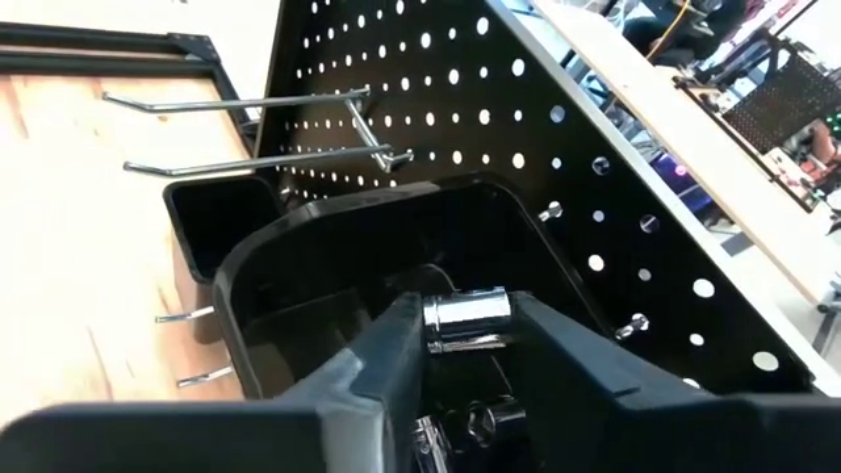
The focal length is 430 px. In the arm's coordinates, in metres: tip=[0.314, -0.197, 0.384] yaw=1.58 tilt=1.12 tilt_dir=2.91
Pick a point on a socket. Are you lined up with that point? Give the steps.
Socket: at (468, 318)
Where the gripper would land if lowered straight down: (469, 311)
Gap right in the picture ≈ -0.003 m
Gap up in the picture ≈ -0.004 m
Picture right, in the arm's axes = (cos(yaw), sin(yaw)) = (cos(1.58), sin(1.58)) = (-0.009, 1.000)
Picture up, in the arm's axes = (-sin(yaw), cos(yaw)) = (-1.000, -0.009)
Move = gap right × picture right + gap up × picture up = -0.003 × (-0.009, 1.000) + (-0.004) × (-1.000, -0.009) = (0.004, -0.003) m
Target = tip + move = (0.314, -0.197) + (0.004, -0.003) = (0.318, -0.200) m
Length of the move = √(0.004² + (-0.003)²) = 0.005 m
Lined up (within 0.02 m)? 0.005 < 0.02, so yes
